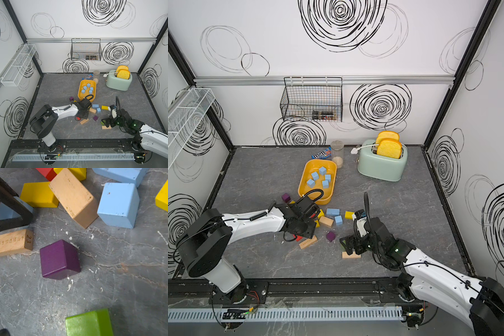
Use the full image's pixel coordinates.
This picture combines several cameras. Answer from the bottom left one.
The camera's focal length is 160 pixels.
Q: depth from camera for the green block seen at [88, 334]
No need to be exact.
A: 13 cm
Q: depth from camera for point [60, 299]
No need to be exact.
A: 18 cm
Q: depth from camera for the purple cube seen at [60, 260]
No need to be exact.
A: 16 cm
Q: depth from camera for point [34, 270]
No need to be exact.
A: 21 cm
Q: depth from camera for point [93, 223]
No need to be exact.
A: 18 cm
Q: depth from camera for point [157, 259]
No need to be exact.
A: 15 cm
